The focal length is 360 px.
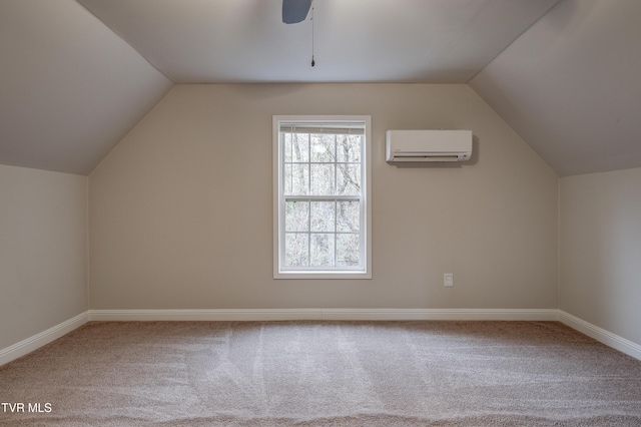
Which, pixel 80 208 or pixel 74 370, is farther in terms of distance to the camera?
pixel 80 208

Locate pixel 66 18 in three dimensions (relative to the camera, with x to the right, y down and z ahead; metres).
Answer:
(-1.49, -1.14, 2.12)

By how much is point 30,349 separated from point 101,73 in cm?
219

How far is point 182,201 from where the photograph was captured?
355 centimetres

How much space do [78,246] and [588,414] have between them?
4097 mm

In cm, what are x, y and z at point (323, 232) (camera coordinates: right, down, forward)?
(3, 19, 368)

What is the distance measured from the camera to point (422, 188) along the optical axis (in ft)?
11.7

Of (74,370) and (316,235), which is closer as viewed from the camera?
(74,370)

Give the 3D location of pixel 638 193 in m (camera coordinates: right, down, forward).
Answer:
(2.37, -0.15, 2.69)

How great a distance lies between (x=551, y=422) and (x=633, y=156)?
1973 millimetres

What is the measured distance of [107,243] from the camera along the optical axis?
3535mm

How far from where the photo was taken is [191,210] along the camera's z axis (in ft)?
11.6

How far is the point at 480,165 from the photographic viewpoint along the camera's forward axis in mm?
3551

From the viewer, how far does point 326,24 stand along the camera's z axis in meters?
2.45

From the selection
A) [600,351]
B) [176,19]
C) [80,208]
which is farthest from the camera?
[80,208]

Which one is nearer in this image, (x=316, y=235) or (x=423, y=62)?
(x=423, y=62)

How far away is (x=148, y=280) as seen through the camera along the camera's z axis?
355cm

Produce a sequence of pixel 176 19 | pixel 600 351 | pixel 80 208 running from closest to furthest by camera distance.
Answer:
pixel 176 19, pixel 600 351, pixel 80 208

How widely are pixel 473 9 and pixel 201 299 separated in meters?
3.27

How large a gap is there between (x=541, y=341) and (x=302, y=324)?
2065 millimetres

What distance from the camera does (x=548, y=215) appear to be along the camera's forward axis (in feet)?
11.6

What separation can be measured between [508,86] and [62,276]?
4.21 metres

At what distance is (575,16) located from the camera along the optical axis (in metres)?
2.13
